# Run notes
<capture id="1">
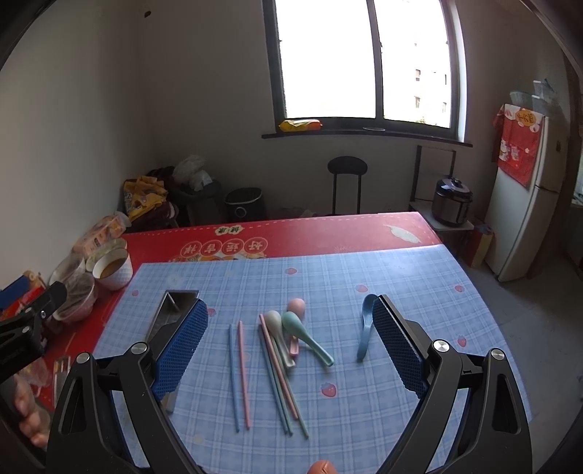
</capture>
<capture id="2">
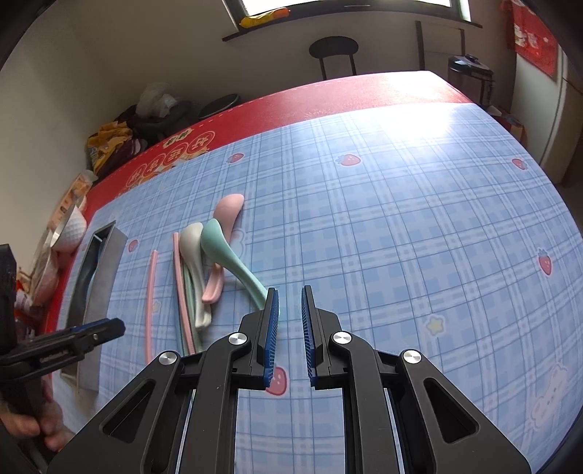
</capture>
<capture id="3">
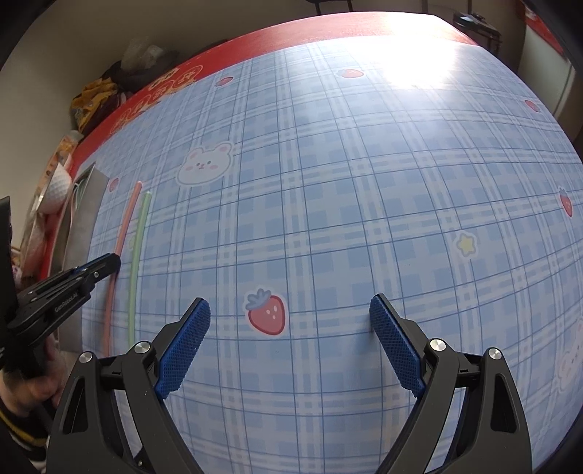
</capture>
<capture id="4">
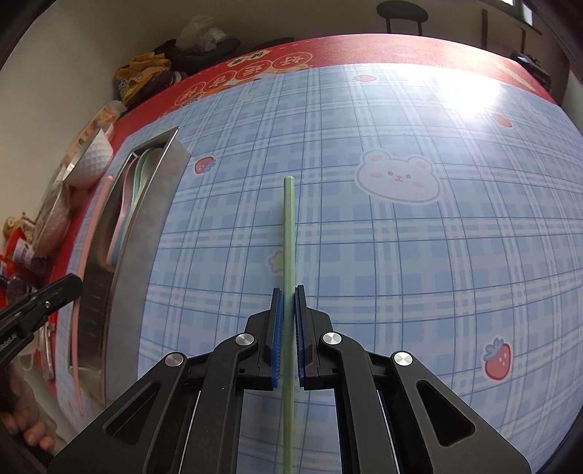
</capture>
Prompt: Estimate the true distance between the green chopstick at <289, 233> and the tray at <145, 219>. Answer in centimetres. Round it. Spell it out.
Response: Thirteen centimetres

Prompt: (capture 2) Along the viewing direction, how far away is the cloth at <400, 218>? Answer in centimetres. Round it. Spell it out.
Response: Twenty centimetres

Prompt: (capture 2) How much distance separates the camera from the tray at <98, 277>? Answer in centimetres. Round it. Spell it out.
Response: Twenty-five centimetres

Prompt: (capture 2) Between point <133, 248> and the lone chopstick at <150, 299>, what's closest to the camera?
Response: The lone chopstick at <150, 299>

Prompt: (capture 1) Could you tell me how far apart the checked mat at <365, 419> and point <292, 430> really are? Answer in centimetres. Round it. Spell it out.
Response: Twelve centimetres

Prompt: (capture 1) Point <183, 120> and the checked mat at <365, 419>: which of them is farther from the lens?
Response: Point <183, 120>

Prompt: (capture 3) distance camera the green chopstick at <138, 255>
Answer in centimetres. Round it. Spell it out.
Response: Eighteen centimetres

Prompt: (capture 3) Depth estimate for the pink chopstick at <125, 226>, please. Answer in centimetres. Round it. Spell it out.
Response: Twenty-one centimetres

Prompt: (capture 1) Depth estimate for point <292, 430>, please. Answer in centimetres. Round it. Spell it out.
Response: Twenty-six centimetres

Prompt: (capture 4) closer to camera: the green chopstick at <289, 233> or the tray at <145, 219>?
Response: The green chopstick

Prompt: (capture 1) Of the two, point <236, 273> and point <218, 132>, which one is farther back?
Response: Point <218, 132>

